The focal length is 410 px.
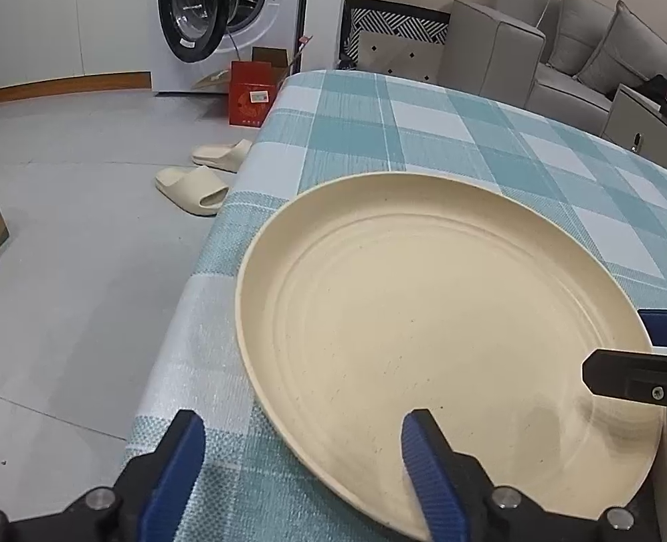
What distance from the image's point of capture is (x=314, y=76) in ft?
1.450

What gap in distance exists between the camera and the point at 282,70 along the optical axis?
1.325 meters

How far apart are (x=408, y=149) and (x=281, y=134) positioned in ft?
0.333

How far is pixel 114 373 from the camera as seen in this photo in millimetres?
623

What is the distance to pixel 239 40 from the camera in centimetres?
137.4

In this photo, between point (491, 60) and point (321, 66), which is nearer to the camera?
point (491, 60)

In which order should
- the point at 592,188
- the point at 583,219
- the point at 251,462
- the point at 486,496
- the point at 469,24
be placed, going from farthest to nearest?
the point at 469,24, the point at 592,188, the point at 583,219, the point at 251,462, the point at 486,496

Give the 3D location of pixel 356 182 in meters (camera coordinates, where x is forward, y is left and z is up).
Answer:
(0.212, -0.013, 0.047)

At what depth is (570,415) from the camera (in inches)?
5.96

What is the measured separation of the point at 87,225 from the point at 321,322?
959 mm

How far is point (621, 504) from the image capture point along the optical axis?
0.101 metres

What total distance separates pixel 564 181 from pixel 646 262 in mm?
111

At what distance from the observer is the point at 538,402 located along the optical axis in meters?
0.155

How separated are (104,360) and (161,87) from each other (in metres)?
1.294

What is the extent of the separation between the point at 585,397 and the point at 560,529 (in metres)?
0.115

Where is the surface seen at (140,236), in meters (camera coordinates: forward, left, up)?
(0.888, 0.452, 0.089)

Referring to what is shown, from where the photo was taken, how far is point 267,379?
13.3 centimetres

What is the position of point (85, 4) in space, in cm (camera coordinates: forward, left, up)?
(129.5, 106.2, 123.6)

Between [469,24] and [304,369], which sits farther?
[469,24]

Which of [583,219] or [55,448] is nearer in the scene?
[583,219]

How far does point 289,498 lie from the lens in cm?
11.9

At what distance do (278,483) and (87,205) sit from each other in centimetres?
108.3

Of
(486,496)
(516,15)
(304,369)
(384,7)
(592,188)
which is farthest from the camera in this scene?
(384,7)
